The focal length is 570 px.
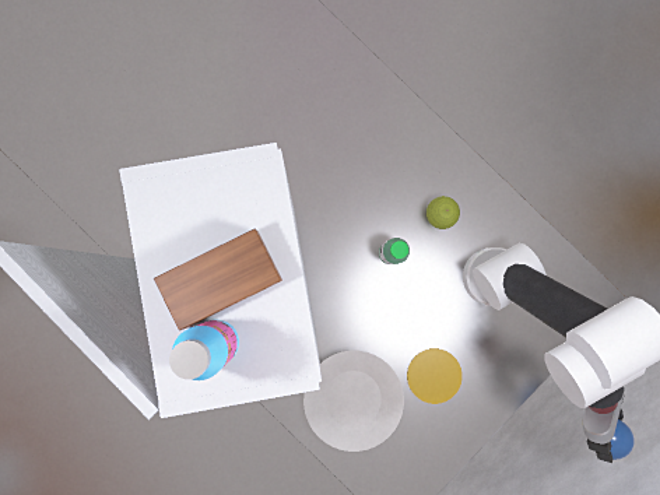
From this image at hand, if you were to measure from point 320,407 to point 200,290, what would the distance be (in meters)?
0.590

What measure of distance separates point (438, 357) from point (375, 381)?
0.417 feet

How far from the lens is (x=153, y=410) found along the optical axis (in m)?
0.560

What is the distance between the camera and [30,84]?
107.8 centimetres

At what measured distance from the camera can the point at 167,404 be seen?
0.561 m

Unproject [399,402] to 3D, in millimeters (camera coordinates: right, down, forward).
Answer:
(129, 287, 1048)

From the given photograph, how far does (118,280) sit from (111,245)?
273 millimetres

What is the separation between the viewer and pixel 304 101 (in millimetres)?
1094

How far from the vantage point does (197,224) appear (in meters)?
0.573

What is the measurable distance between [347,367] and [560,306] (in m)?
0.414

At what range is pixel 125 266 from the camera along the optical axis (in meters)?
0.919

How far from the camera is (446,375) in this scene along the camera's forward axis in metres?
1.068

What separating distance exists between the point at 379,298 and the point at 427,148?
0.988 ft

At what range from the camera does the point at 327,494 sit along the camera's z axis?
1.875m

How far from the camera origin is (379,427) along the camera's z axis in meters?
1.050

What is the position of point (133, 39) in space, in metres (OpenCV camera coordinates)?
(-0.375, -0.396, 1.090)

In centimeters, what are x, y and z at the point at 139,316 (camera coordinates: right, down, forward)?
(-25.7, 9.4, 76.0)
